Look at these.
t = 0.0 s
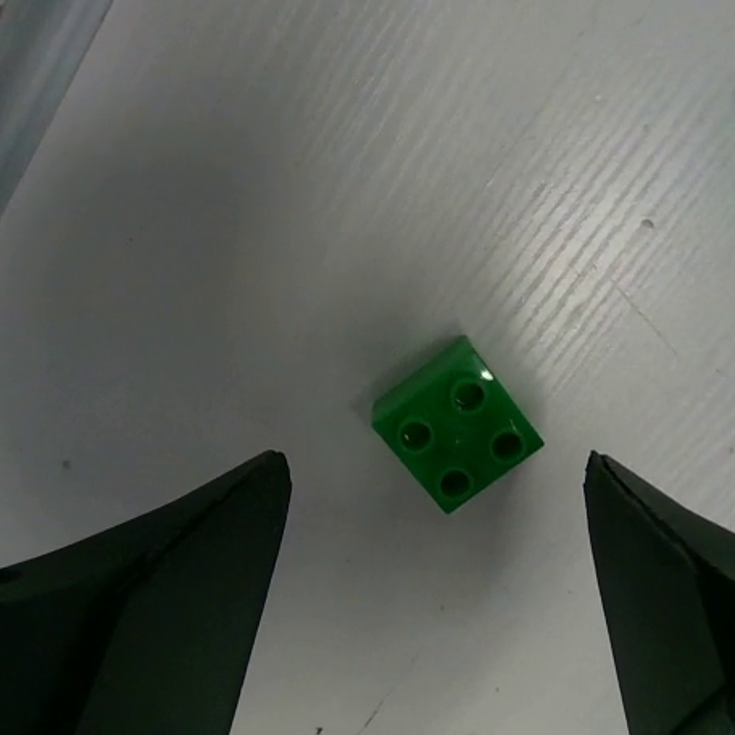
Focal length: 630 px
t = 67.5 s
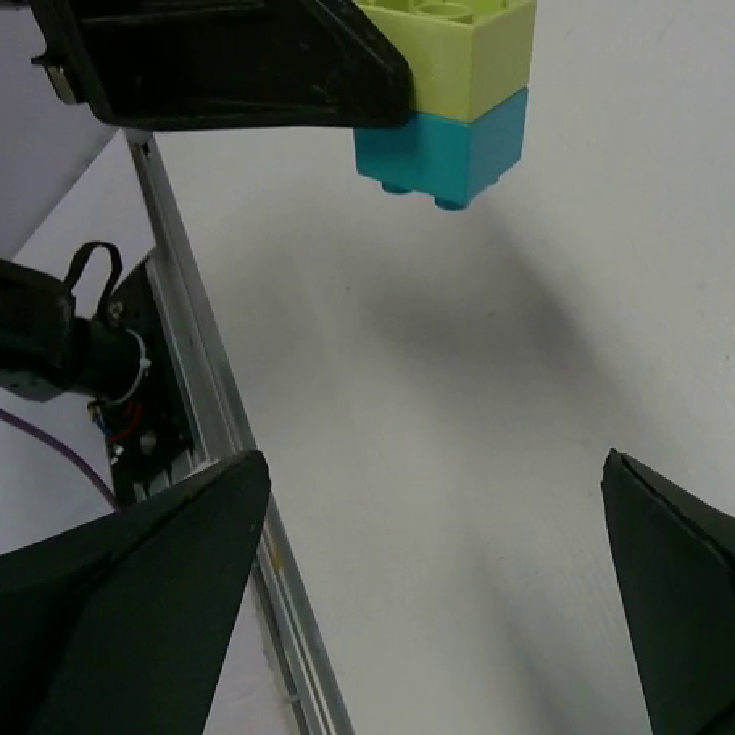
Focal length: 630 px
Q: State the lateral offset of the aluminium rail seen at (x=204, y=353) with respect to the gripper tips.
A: Left 21.1 cm
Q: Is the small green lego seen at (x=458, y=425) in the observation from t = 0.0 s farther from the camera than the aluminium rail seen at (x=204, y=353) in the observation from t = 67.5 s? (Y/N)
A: N
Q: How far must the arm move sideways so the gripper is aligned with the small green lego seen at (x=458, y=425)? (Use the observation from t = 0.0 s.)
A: Right 0.5 cm
